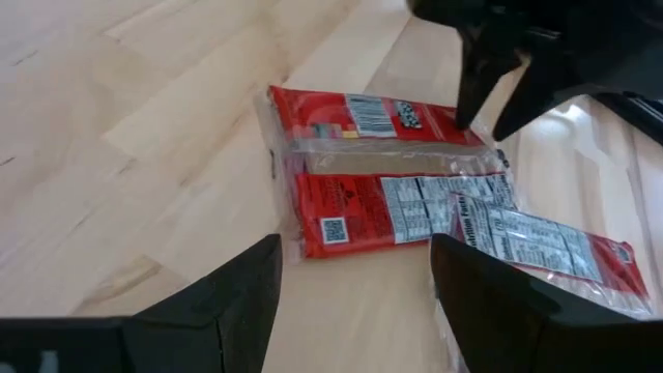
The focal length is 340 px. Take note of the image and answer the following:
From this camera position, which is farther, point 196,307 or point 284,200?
point 284,200

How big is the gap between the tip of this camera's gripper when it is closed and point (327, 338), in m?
0.061

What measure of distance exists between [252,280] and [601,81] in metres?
0.214

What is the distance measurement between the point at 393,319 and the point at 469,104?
5.97 inches

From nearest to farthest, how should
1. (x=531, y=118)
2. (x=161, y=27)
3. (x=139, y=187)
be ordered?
(x=139, y=187)
(x=161, y=27)
(x=531, y=118)

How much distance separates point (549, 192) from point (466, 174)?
100 mm

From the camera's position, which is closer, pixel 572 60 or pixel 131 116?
pixel 131 116

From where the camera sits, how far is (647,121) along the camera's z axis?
40.1cm

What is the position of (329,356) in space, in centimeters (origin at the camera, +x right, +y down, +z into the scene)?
(0.0, 7.2, 14.3)

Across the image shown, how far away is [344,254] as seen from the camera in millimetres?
168

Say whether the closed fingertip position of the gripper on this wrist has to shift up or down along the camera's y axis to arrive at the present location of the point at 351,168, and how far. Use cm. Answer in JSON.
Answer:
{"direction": "up", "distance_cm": 3.0}

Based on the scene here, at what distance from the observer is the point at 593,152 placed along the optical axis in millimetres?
329

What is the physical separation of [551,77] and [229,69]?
194 mm

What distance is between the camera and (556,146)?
1.010 feet

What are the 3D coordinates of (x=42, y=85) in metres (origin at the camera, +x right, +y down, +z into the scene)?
(-0.131, -0.047, 0.151)

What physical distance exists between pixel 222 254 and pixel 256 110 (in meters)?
0.086

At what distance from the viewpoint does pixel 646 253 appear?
279 millimetres

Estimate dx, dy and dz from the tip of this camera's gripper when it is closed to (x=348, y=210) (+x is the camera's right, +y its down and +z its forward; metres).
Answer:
(-0.001, -0.007, 0.066)

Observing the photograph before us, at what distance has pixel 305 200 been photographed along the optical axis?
0.552 ft

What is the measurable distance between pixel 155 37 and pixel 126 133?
2.70 inches

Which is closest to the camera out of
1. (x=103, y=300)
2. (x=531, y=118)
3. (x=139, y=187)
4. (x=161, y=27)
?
(x=103, y=300)

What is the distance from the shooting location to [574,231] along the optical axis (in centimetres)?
22.5

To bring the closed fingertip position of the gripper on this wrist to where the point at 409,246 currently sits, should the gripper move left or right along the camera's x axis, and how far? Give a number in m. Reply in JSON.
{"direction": "right", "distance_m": 0.034}

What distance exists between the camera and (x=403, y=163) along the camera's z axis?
0.673 feet

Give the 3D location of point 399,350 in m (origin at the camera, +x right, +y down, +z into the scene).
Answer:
(0.032, 0.076, 0.156)

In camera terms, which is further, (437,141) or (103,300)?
(437,141)

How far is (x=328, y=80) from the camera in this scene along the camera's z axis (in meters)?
0.228
